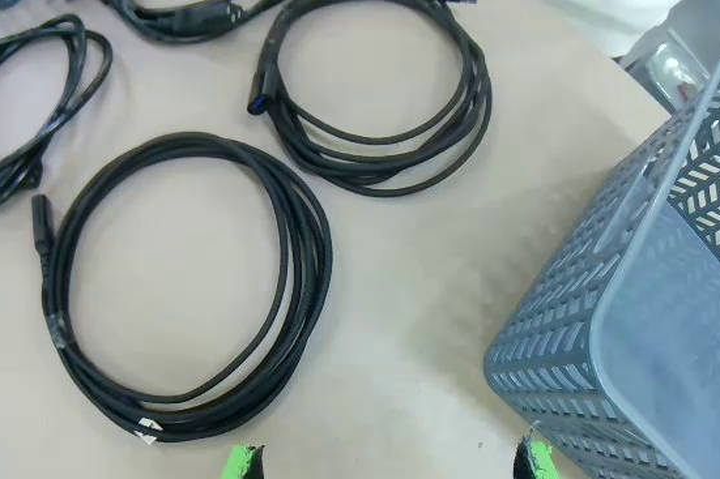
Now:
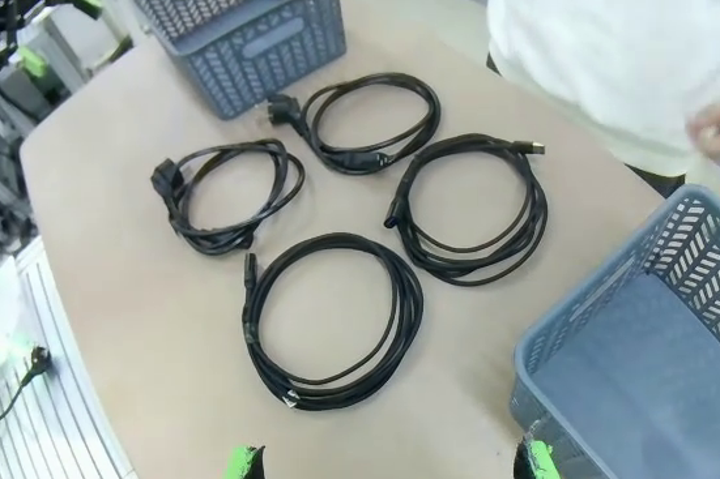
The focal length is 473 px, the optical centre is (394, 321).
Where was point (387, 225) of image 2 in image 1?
[252, 110]
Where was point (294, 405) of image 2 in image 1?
[155, 439]
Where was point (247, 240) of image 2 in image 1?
[33, 174]
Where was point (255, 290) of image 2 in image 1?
[53, 255]
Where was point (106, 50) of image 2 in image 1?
out of view
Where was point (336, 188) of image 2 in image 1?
[161, 66]
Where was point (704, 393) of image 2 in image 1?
[704, 316]
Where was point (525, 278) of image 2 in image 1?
[474, 177]
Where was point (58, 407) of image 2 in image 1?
out of view
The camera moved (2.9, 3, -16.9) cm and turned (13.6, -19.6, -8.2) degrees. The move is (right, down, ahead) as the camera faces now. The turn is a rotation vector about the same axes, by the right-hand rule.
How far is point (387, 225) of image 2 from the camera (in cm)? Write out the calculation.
Match in image 1: (252, 110)
Lens distortion: too large to triangulate
Estimated depth ≈ 43.2 cm
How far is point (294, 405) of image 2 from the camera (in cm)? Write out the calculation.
Match in image 1: (155, 439)
Lens distortion: too large to triangulate
Estimated depth ≈ 40.2 cm
